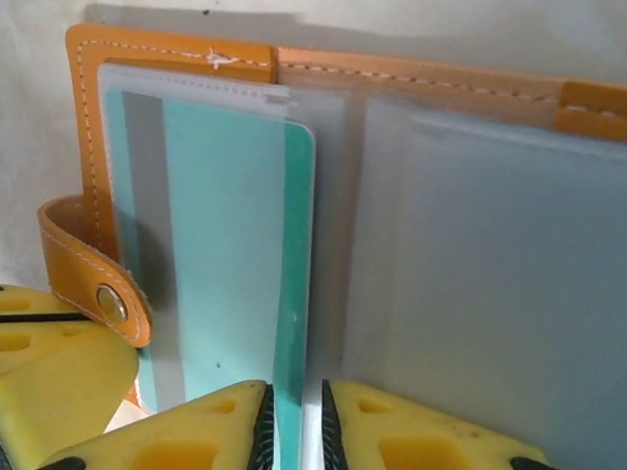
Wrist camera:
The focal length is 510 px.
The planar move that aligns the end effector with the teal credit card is 1.6 cm left and 3.6 cm up.
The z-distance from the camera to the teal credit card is 9.5 cm.
